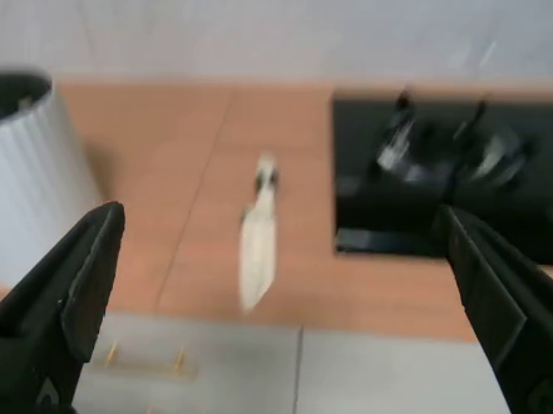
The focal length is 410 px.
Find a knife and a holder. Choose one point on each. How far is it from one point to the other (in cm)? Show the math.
Knife: at (258, 235), depth ≈ 51.6 cm
Holder: at (0, 169), depth ≈ 37.9 cm
Gap across the image ≈ 25.0 cm
Depth gap = 51.6 - 37.9 = 13.7 cm
Straight-line distance = √(gap across the image² + depth gap²) = √(25.0² + 13.7²) = 28.5 cm
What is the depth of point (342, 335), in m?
0.433
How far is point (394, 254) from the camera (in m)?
0.503
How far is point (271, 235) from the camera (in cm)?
51.3
